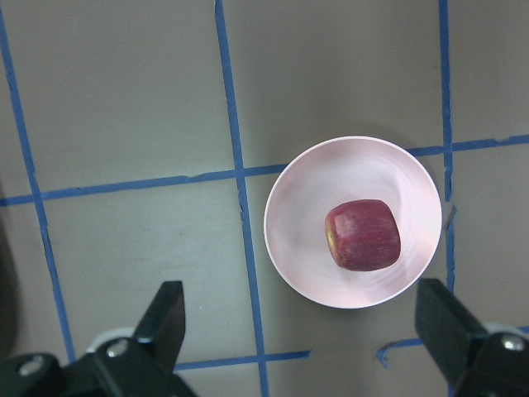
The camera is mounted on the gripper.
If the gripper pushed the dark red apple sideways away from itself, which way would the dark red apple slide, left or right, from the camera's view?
right
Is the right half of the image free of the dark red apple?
no
